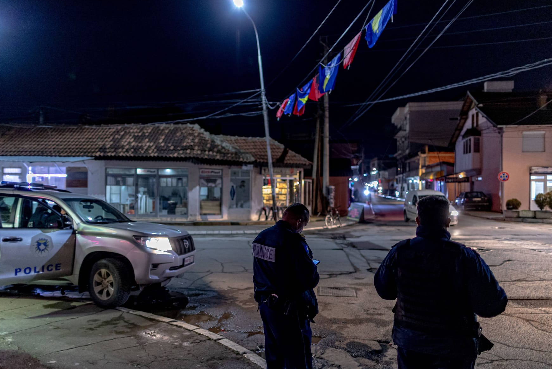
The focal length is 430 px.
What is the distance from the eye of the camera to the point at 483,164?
37.4 meters

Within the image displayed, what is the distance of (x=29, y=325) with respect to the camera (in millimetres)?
5756

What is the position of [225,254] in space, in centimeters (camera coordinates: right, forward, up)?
(-142, 1205, -199)

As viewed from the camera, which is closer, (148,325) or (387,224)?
(148,325)

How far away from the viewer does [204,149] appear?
2320 centimetres

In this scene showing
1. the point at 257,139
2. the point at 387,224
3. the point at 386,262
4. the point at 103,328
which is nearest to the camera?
the point at 386,262

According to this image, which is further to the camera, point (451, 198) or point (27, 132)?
point (451, 198)

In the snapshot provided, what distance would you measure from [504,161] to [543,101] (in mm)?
7075

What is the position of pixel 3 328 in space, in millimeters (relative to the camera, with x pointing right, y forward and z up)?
(-3598, 5606, -1905)

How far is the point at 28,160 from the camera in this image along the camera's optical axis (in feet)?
73.9

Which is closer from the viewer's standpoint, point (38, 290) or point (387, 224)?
point (38, 290)

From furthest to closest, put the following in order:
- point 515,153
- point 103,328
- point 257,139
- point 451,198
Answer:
point 451,198
point 515,153
point 257,139
point 103,328

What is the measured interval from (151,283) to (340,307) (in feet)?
10.1

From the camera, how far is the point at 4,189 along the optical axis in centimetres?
711

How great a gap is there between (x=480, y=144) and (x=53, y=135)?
111 ft

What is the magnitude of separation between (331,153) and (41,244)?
31199 millimetres

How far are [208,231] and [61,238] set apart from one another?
13.4 meters

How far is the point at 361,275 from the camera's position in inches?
373

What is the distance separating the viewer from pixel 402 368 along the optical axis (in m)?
2.66

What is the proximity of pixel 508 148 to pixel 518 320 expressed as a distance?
2999 cm

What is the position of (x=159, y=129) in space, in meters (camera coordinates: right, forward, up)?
(-6.92, 25.40, 3.27)

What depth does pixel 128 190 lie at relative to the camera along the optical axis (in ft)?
77.1

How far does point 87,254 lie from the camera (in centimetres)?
669
